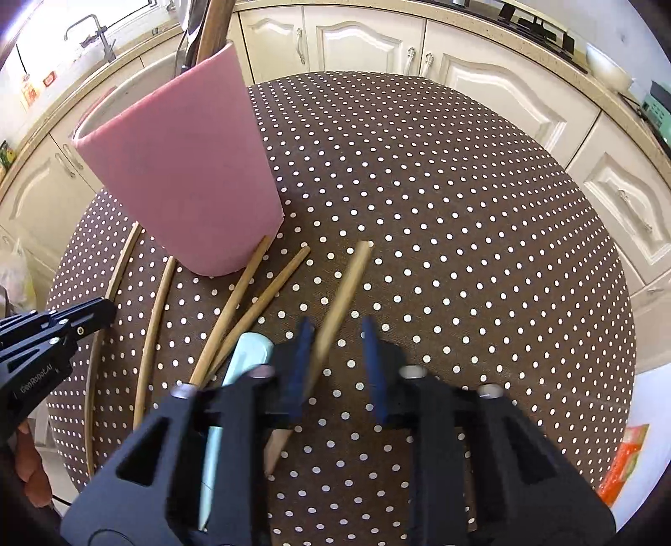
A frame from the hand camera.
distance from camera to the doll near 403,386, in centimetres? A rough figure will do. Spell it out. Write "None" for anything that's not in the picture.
None

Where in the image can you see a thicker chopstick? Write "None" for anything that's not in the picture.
352,273

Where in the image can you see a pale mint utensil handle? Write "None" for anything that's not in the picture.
246,352

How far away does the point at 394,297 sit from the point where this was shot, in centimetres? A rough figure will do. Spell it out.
Fifteen centimetres

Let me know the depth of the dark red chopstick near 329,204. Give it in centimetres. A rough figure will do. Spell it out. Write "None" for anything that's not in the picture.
None

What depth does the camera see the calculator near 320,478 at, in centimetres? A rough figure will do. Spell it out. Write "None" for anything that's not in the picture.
None

